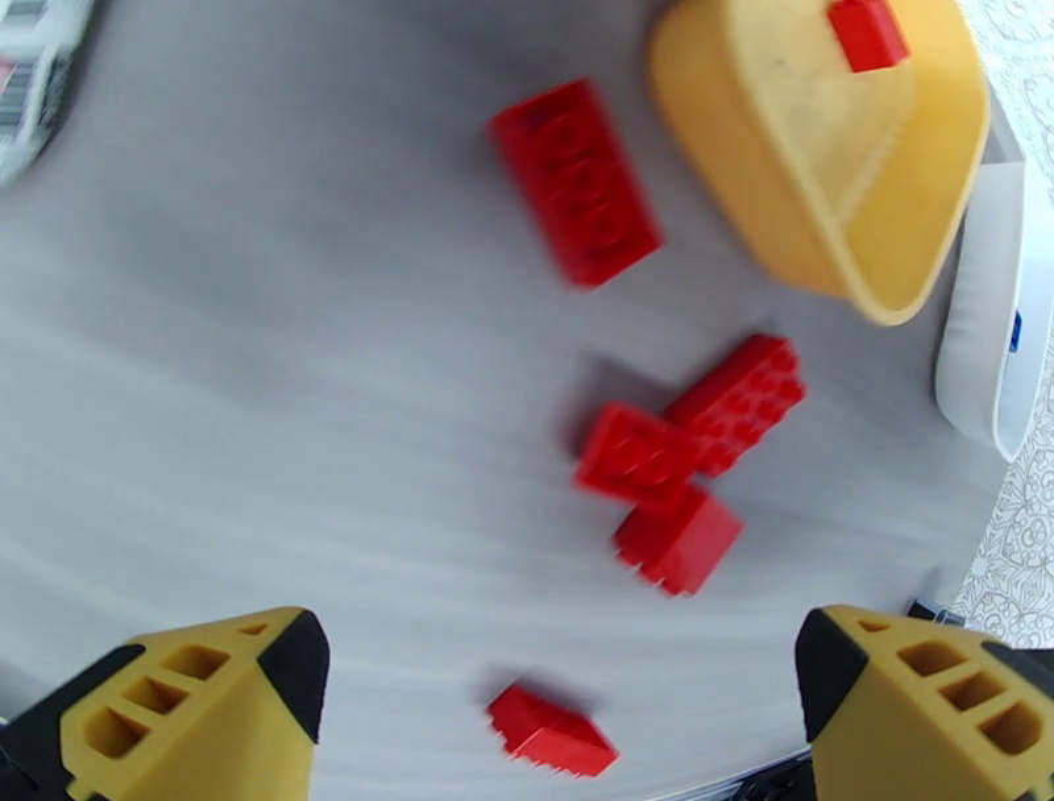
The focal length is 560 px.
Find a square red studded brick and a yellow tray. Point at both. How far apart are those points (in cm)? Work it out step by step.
Square red studded brick: pixel (638, 460), depth ≈ 20.1 cm
Yellow tray: pixel (839, 170), depth ≈ 24.6 cm
Offset in the image plane ≈ 18.8 cm
Depth offset = 24.6 - 20.1 = 4.5 cm
Distance = √(offset in the image plane² + depth offset²) = √(18.8² + 4.5²) = 19.3 cm
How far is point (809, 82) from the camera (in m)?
0.227
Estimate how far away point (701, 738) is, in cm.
31.1
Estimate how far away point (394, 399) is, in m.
0.179
